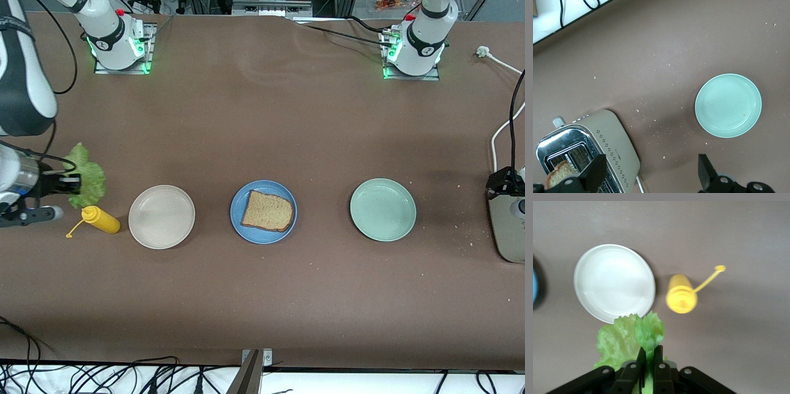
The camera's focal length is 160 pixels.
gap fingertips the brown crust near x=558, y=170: 31.3 centimetres
